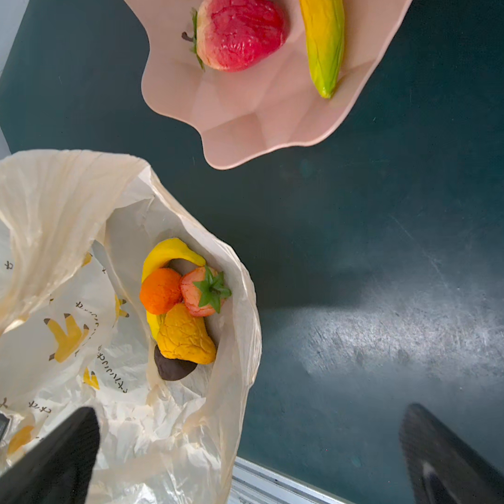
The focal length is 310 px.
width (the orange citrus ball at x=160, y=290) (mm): 58
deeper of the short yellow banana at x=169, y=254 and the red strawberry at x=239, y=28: short yellow banana
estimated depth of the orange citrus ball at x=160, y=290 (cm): 40.4
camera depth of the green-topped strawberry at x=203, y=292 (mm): 354
